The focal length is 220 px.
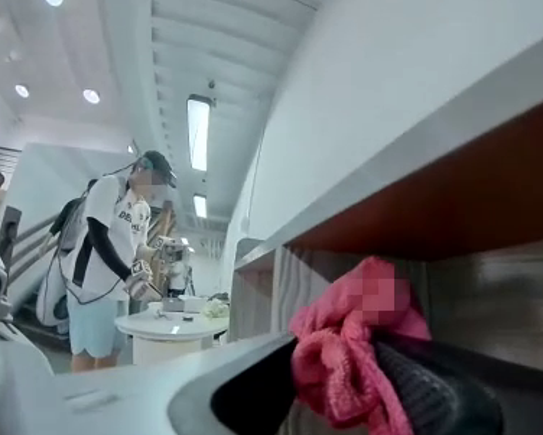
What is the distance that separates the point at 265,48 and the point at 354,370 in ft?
6.712

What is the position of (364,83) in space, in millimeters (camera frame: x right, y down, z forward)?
(151, -241, 324)

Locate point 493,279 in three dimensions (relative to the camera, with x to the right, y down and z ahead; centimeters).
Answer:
(14.7, 4.4, 9.5)

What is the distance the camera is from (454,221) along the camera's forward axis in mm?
62

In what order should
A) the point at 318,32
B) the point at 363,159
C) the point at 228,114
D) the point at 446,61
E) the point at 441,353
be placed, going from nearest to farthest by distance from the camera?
the point at 441,353 < the point at 446,61 < the point at 363,159 < the point at 318,32 < the point at 228,114

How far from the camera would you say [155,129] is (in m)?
2.451

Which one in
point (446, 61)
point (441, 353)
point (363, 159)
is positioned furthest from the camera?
point (363, 159)

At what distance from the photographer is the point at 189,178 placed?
361.7 centimetres

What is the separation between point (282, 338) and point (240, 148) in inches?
114.78

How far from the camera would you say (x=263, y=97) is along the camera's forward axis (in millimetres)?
2034

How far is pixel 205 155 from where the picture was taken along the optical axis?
2.385m

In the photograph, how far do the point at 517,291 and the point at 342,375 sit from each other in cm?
12.6

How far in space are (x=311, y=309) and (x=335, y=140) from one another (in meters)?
0.365

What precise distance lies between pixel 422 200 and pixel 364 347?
0.201 ft

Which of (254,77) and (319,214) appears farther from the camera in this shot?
(254,77)

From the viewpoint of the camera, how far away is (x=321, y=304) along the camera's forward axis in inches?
3.96

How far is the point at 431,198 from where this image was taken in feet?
0.161

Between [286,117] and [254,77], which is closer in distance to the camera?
[286,117]

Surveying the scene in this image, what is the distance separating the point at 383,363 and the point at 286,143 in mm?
826

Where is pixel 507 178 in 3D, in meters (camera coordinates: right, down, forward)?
(0.054, -0.010, 0.031)

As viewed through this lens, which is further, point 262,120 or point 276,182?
point 262,120

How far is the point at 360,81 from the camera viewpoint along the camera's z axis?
340 millimetres

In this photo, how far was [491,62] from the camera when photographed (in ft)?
0.339
